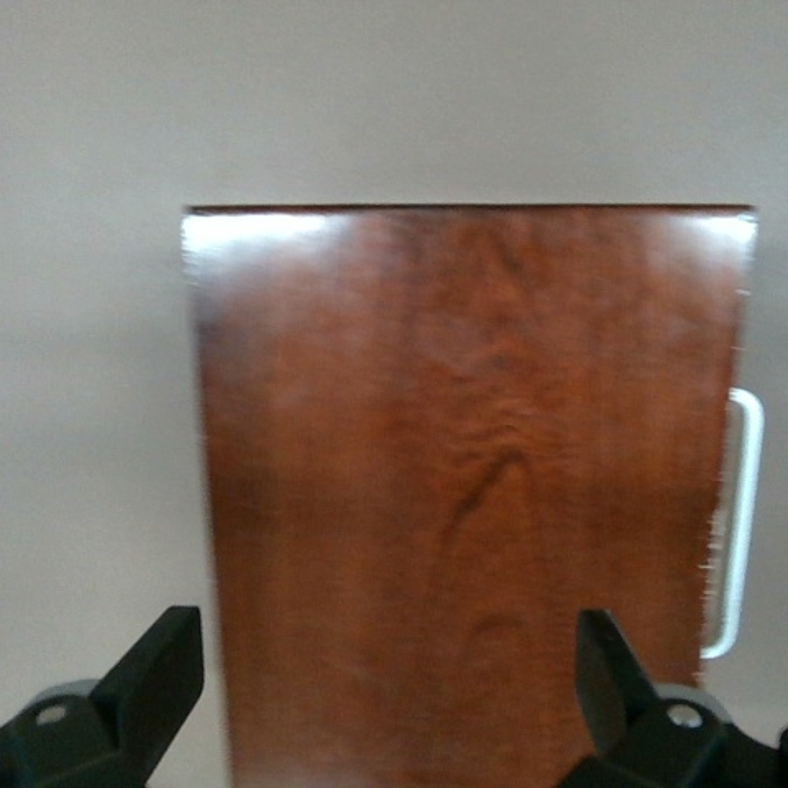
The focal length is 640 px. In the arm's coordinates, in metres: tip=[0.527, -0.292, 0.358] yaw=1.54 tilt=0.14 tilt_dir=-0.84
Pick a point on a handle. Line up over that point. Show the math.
Handle: pixel (739, 532)
Going straight down, the gripper lands at: (438, 472)
Error right in the image ~ 0.230 m
Error up in the image ~ -0.115 m
Image right, in the arm's axes = (cos(yaw), sin(yaw)) = (cos(1.54), sin(1.54)) = (0.031, 1.000)
Image up, in the arm's axes = (-sin(yaw), cos(yaw)) = (-1.000, 0.031)
Move = error right * image right + error up * image up = 0.230 * (0.031, 1.000) + (-0.115) * (-1.000, 0.031) = (0.122, 0.226) m
Goal = tip + move = (0.527, -0.292) + (0.122, 0.226) = (0.649, -0.066) m
Length of the move = sqrt(0.122**2 + 0.226**2) = 0.257 m
Lined up to begin with (within 0.02 m)? 0.257 >= 0.02, so no
